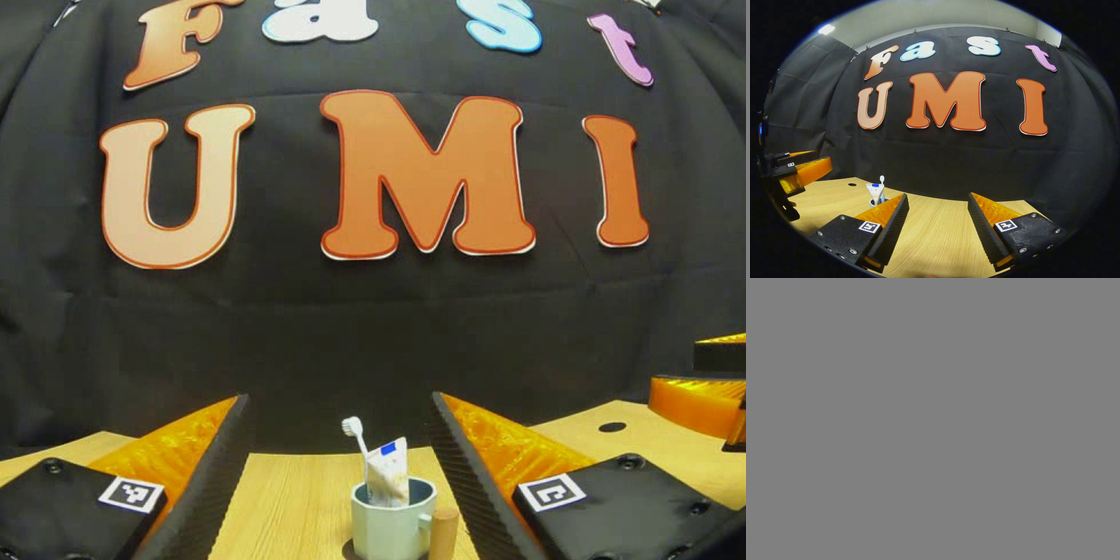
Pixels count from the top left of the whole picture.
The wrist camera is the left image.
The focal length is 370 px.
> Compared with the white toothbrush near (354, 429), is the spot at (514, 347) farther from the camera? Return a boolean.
true
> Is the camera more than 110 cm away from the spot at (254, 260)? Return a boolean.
false
